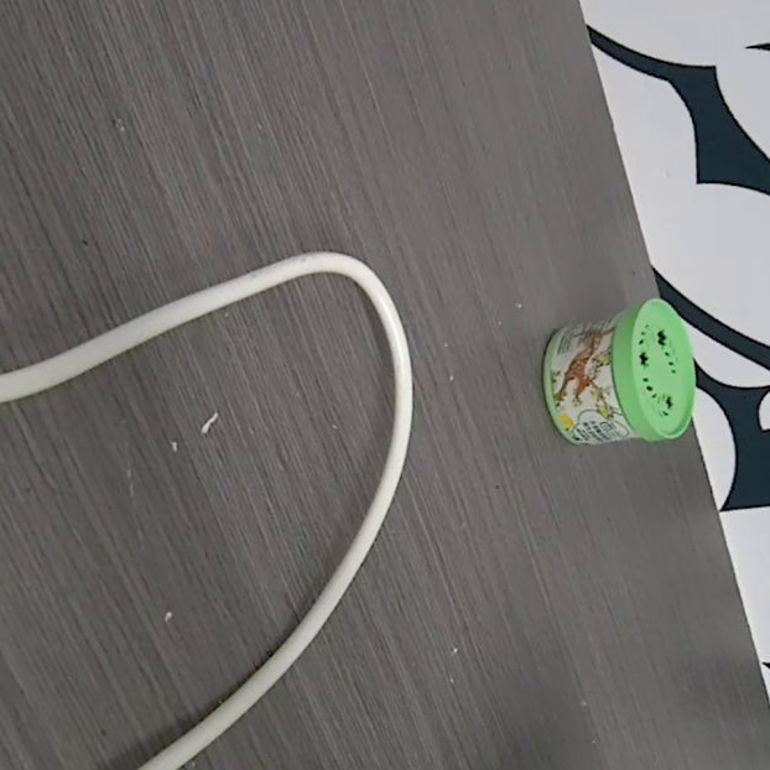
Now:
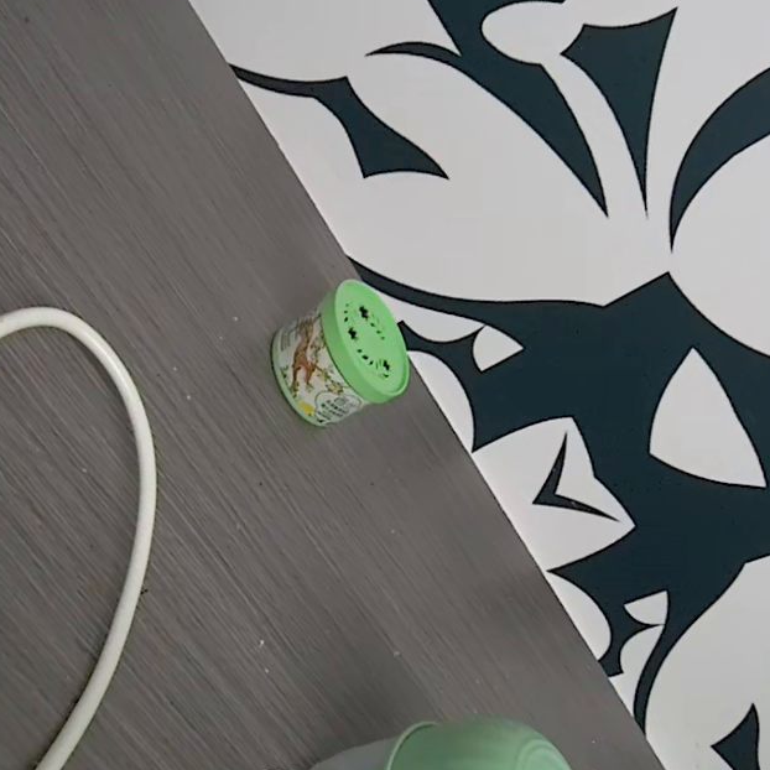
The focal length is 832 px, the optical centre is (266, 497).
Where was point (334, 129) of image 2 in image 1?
[681, 122]
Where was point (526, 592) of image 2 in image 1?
[736, 679]
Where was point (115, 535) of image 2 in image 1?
[346, 500]
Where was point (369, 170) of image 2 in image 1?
[705, 176]
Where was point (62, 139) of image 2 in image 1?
[401, 75]
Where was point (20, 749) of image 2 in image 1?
[209, 684]
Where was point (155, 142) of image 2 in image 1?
[490, 98]
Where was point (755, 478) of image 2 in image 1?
out of view
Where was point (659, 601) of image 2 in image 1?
out of view
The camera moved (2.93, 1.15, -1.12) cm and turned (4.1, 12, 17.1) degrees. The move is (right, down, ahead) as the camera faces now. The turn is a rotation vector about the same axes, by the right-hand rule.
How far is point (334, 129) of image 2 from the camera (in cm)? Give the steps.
In image 1: (681, 122)
Lens distortion: small, but non-square pixels can throw off triangulation
Estimated depth ≈ 57.7 cm
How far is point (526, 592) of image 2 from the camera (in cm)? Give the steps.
In image 1: (736, 679)
Lens distortion: small, but non-square pixels can throw off triangulation
Estimated depth ≈ 64.2 cm
